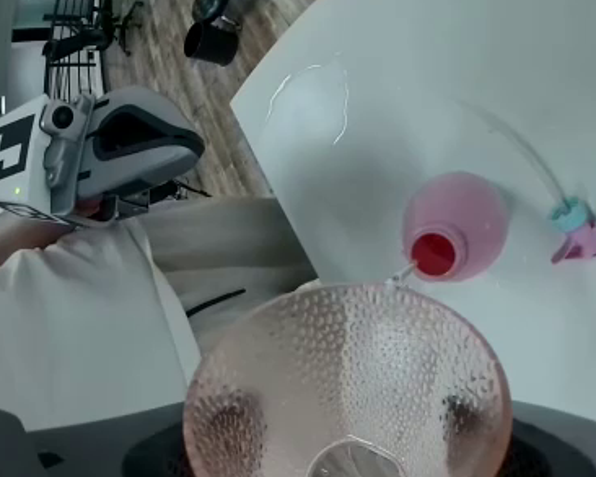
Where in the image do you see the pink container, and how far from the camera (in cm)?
(469, 217), 10.6 cm

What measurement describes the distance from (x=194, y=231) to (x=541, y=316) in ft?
1.314

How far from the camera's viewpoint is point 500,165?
17.3cm

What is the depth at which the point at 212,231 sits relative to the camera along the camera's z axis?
322 mm

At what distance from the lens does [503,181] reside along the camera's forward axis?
173 mm

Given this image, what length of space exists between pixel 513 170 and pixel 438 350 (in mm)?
197

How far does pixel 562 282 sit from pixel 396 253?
0.176 metres

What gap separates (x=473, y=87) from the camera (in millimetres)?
175

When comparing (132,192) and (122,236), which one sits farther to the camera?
(122,236)

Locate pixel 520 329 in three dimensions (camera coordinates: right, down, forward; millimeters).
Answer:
(225, 88, 176)

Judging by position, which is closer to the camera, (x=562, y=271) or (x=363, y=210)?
(x=562, y=271)

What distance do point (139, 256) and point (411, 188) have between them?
28.0 centimetres

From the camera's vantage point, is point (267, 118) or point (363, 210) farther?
point (267, 118)

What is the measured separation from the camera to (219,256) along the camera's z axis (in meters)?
0.315

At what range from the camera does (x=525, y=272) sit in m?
0.170

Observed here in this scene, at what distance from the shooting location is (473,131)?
0.184 m

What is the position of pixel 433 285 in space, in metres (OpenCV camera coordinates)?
(0.146, 0.049, 0.236)

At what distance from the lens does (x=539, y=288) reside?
0.161 meters
